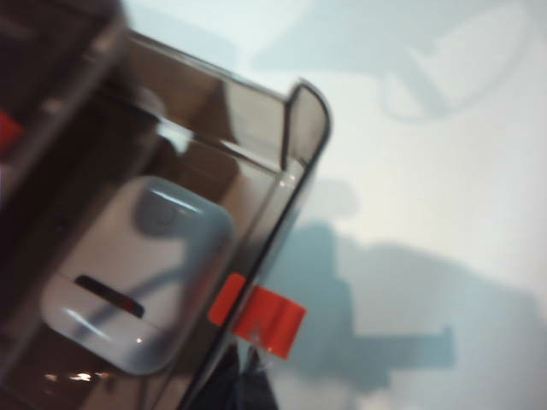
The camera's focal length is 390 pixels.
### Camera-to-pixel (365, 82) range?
11.6 inches

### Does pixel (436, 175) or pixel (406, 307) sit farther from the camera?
pixel (436, 175)

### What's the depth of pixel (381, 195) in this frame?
10.1 inches

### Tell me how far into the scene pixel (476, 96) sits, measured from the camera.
11.4 inches

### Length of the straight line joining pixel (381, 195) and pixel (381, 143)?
1.6 inches

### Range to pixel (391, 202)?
10.0 inches

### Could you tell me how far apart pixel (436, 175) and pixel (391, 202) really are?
1.5 inches

